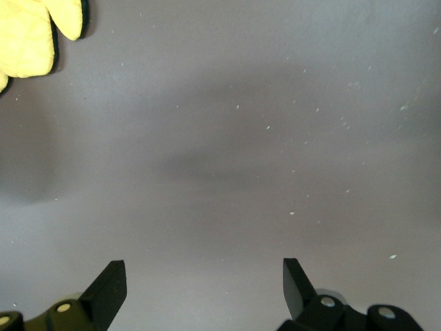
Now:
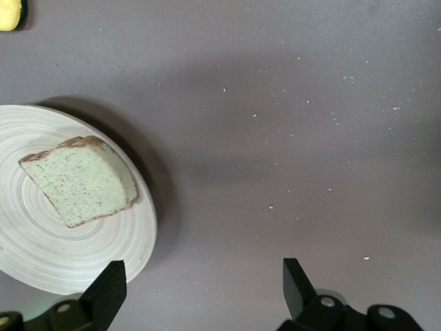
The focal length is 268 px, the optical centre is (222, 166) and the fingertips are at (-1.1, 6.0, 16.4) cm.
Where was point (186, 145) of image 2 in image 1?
[206, 161]
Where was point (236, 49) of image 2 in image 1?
[246, 69]
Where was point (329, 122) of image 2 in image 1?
[340, 126]
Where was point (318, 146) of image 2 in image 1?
[332, 150]
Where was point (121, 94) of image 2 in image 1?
[143, 120]
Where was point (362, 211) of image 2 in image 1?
[383, 209]
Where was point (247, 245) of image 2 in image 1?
[272, 252]
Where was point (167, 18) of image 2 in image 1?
[180, 48]
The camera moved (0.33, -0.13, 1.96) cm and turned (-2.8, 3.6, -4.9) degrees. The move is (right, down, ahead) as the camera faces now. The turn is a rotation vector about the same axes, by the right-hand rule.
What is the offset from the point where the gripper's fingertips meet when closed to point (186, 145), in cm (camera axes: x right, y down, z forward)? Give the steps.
Match in image 1: (206, 161)
Lens distortion: small
Without the rotation = (206, 161) rotated by (2.8, -3.6, 4.9) degrees = (190, 146)
Parallax in x = 190 - 186 = 4 px, too small to triangulate
Depth: about 32.7 cm
Right of the camera = (x - centre x) * depth / focal length = (186 - 222) * 32.7 / 268 = -4.4 cm
Down from the camera = (y - centre y) * depth / focal length = (145 - 166) * 32.7 / 268 = -2.6 cm
Offset = (right, down, depth) - fingertips = (-4.4, -2.6, 32.7) - (-1.1, 6.0, 16.4) = (-3.3, -8.6, 16.3) cm
Between the fingers? no
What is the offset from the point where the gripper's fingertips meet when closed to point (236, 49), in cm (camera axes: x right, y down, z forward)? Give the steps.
Match in image 1: (246, 69)
Lens distortion: small
Without the rotation = (246, 69) rotated by (2.8, -3.6, 4.9) degrees = (238, 56)
Parallax in y = 56 - 49 = 7 px, too small to triangulate
Depth: about 26.8 cm
Right of the camera = (x - centre x) * depth / focal length = (236 - 222) * 26.8 / 268 = 1.4 cm
Down from the camera = (y - centre y) * depth / focal length = (49 - 166) * 26.8 / 268 = -11.7 cm
Offset = (right, down, depth) - fingertips = (1.4, -11.7, 26.8) - (-1.1, 6.0, 16.4) = (2.5, -17.7, 10.4) cm
Between the fingers? no
